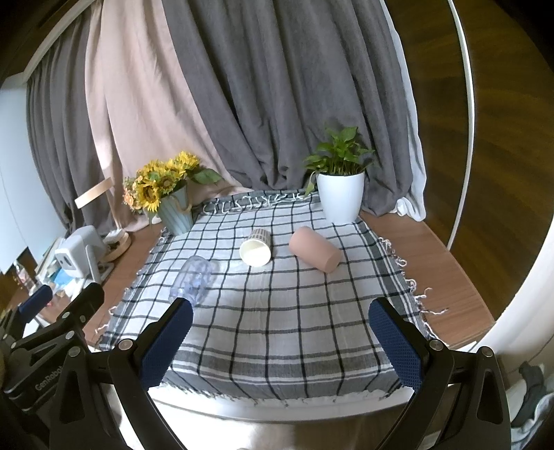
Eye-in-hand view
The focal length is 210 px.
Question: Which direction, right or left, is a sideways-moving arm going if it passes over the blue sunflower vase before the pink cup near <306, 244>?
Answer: right

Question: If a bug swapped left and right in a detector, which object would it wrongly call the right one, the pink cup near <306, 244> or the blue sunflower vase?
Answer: the blue sunflower vase

